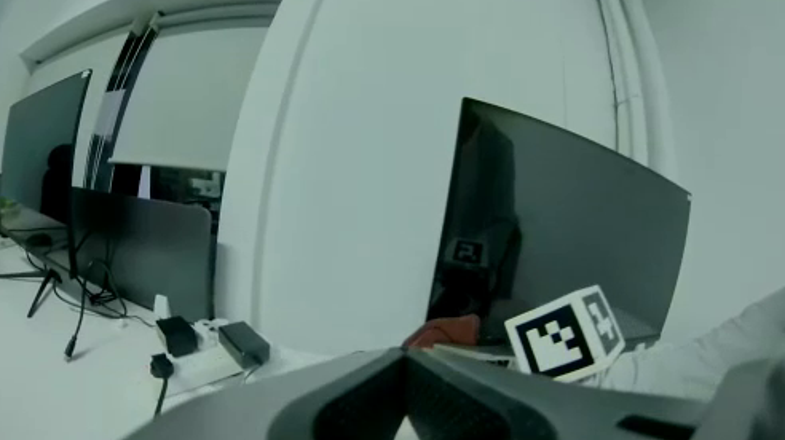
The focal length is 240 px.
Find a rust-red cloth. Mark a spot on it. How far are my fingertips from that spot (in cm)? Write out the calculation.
Where the fingertips would meet: pixel (423, 341), depth ≈ 11.0 cm
Rust-red cloth: pixel (463, 329), depth ≈ 27.3 cm
Ahead = object depth - fingertip depth = 27.3 - 11.0 = 16.3 cm
Right of the fingertips ≈ 6.0 cm
Down from the fingertips ≈ 6.5 cm
Distance = sqrt(ahead^2 + right^2 + down^2) = sqrt(16.3^2 + 6.0^2 + 6.5^2) = 18.5 cm
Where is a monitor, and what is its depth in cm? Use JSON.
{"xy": [548, 216], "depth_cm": 32.5}
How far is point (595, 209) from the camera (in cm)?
33.5
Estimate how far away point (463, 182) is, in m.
0.308
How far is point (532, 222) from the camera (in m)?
0.323
